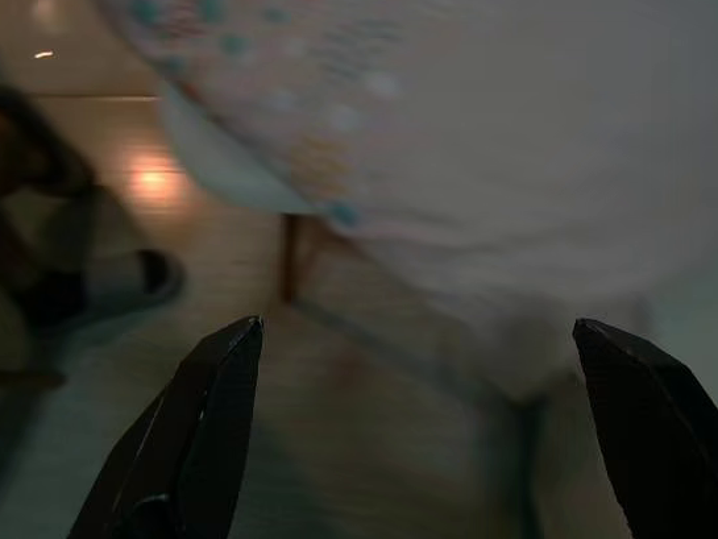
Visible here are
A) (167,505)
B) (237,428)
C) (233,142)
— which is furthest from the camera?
(233,142)

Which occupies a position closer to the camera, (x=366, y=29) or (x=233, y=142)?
(x=366, y=29)

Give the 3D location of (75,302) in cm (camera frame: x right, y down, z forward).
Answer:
(-44.8, 5.2, 85.5)

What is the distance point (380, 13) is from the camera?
1.261ft

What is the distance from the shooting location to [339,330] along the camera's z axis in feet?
2.846

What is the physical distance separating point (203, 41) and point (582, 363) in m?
0.450

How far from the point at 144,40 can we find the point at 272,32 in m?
0.155

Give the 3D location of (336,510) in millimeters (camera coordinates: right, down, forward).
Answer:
(-33, 361, 801)

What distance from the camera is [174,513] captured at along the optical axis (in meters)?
0.068

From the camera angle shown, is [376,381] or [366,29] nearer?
[366,29]

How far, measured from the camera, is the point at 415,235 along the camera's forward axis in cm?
38.3

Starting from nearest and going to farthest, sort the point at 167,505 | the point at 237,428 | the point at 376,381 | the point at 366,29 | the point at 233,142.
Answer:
the point at 167,505 < the point at 237,428 < the point at 366,29 < the point at 233,142 < the point at 376,381

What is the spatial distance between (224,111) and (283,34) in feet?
0.283

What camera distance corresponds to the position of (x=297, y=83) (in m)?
0.409

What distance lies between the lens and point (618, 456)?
3.71 inches

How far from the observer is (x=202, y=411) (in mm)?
80

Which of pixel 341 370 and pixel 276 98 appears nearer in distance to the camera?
pixel 276 98

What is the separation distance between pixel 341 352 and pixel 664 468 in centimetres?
78.6

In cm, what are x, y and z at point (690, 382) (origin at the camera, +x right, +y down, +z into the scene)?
(5.3, 1.8, 8.3)

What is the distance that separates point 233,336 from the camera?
102 millimetres

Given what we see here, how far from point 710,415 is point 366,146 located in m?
0.329

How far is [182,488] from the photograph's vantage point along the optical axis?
0.070 m
